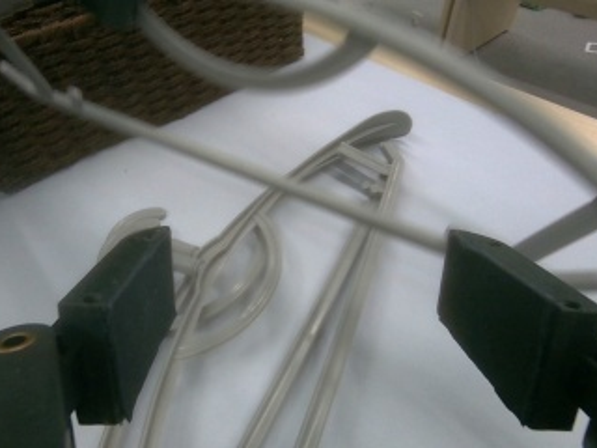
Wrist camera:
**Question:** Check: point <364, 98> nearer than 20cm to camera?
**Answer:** no

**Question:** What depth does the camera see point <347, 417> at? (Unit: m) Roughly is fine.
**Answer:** 0.23m

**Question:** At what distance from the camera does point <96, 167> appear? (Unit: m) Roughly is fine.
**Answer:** 0.38m

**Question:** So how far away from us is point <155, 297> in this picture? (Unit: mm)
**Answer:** 86mm

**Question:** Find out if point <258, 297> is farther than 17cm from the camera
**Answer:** yes

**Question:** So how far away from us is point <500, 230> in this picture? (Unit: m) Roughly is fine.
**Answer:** 0.32m

